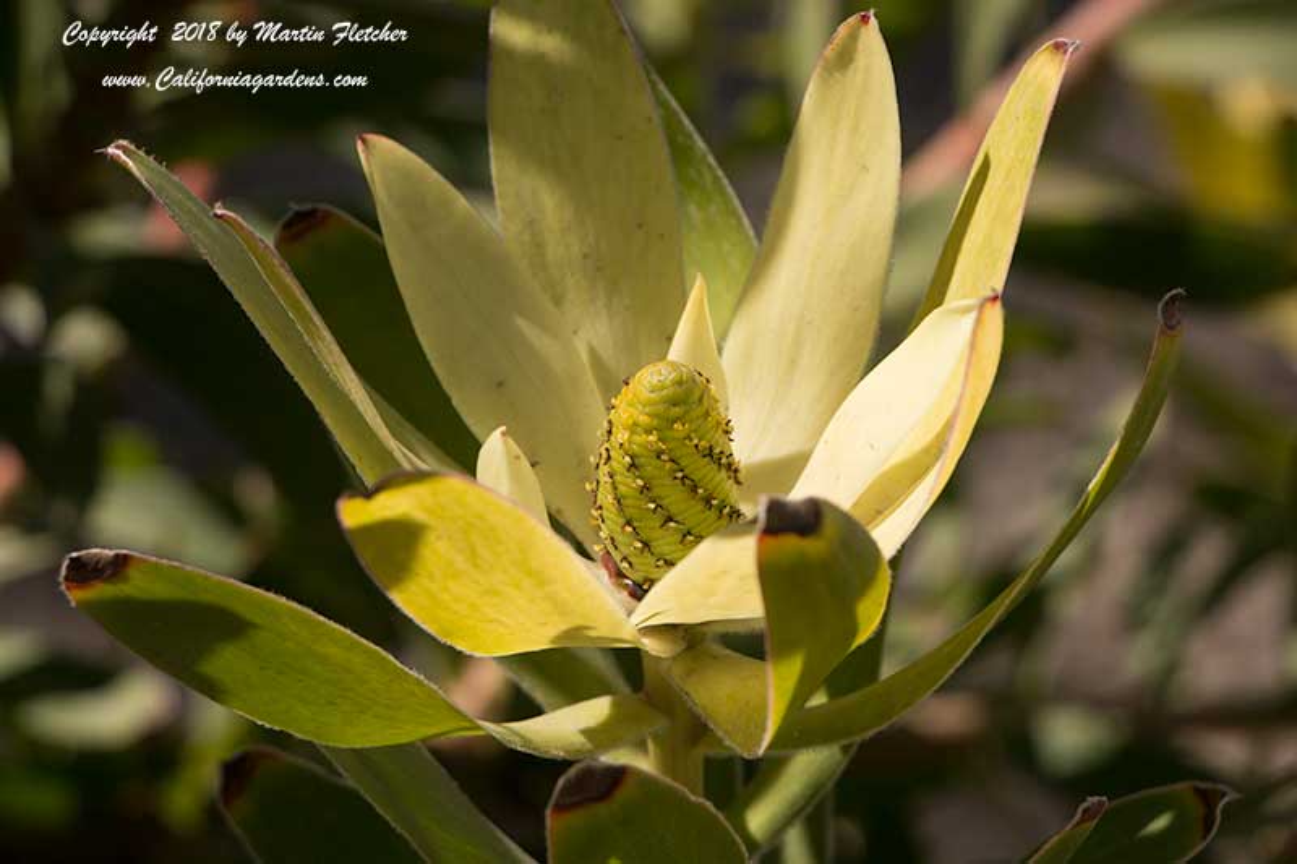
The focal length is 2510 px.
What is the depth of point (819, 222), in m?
0.34
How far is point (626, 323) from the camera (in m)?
0.35
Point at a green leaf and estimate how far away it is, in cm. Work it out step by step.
Position in the image: (305, 662)
Endpoints: (67, 589), (646, 735)
Span in the image = sqrt((646 - 67)^2 + (735 - 589)^2) = 597 px
True span: about 7.0 cm
Distance from the camera = focal length * true span / span in the image = 2510 * 7.0 / 597 = 29.4 cm
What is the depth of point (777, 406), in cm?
34.9
